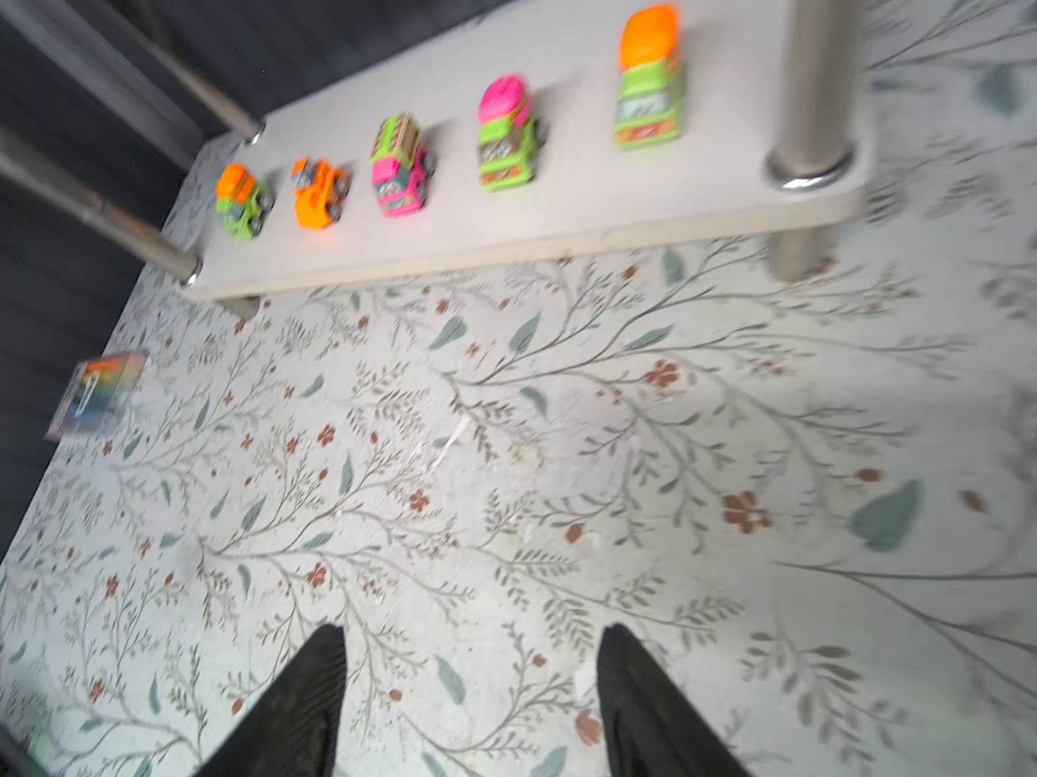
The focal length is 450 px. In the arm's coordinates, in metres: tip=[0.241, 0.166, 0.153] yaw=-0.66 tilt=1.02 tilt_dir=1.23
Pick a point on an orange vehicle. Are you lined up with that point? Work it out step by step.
Orange vehicle: at (319, 179)
Where the gripper would land, going straight down: (613, 641)
Offset right in the image ≈ -0.146 m
Offset up in the image ≈ 0.276 m
Image right, in the arm's axes = (cos(yaw), sin(yaw)) = (cos(-0.66), sin(-0.66)) = (0.790, -0.613)
Image up, in the arm's axes = (-sin(yaw), cos(yaw)) = (0.613, 0.790)
Move = offset right × image right + offset up × image up = -0.146 × (0.790, -0.613) + 0.276 × (0.613, 0.790) = (0.054, 0.308) m
New position = tip + move = (0.241, 0.166) + (0.054, 0.308) = (0.295, 0.474) m
Length of the move = √(0.054² + 0.308²) = 0.313 m
Lined up (within 0.02 m)? 0.313 ≥ 0.02, so no
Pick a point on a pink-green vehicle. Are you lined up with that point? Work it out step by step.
Pink-green vehicle: at (399, 157)
Where the gripper would land, going straight down: (613, 641)
Offset right in the image ≈ -0.069 m
Offset up in the image ≈ 0.244 m
Image right, in the arm's axes = (cos(yaw), sin(yaw)) = (cos(-0.66), sin(-0.66)) = (0.790, -0.613)
Image up, in the arm's axes = (-sin(yaw), cos(yaw)) = (0.613, 0.790)
Move = offset right × image right + offset up × image up = -0.069 × (0.790, -0.613) + 0.244 × (0.613, 0.790) = (0.095, 0.235) m
New position = tip + move = (0.241, 0.166) + (0.095, 0.235) = (0.336, 0.401) m
Length of the move = √(0.095² + 0.235²) = 0.253 m
Lined up (within 0.02 m)? 0.253 ≥ 0.02, so no
